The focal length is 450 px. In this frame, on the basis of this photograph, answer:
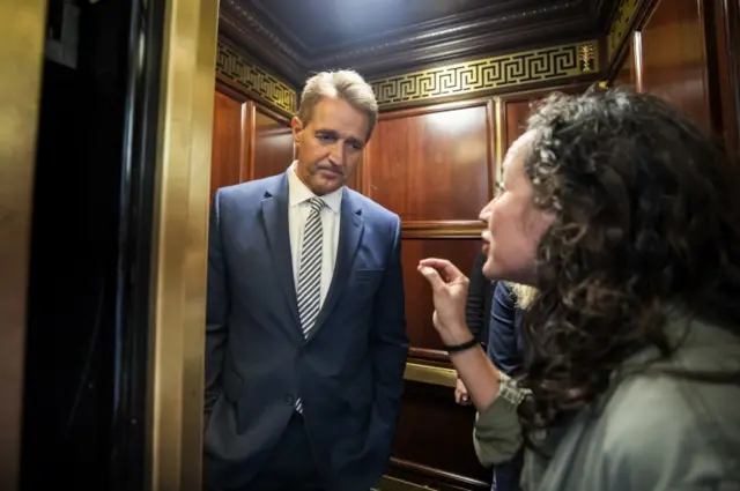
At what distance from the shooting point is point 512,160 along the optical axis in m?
0.76

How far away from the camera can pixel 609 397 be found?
1.69ft

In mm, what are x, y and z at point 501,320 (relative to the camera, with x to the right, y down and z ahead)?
(408, 233, 1398)

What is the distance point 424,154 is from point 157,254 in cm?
204

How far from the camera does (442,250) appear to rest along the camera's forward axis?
219 centimetres

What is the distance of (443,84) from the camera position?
7.27 ft

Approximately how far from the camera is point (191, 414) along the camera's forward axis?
13.2 inches

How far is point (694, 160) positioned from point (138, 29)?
64 centimetres

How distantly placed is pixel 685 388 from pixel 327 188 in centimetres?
81

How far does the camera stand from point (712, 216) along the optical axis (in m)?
0.57

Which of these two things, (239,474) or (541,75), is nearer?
(239,474)

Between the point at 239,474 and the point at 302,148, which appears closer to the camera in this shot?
the point at 239,474

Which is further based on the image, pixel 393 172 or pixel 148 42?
pixel 393 172

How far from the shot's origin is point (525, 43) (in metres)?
2.05

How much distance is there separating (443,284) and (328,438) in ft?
1.38

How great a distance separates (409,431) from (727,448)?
1.94 metres

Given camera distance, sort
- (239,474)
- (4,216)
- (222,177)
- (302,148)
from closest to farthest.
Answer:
(4,216) < (239,474) < (302,148) < (222,177)

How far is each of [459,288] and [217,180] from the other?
1312 millimetres

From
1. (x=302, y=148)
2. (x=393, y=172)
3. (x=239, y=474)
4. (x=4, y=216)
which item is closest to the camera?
(x=4, y=216)

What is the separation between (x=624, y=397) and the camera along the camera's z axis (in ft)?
1.61

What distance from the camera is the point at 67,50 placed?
0.31m

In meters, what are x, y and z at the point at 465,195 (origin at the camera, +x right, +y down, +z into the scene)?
(0.46, -0.24, 2.16)

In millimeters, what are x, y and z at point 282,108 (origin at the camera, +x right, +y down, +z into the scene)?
(-456, -719, 2352)
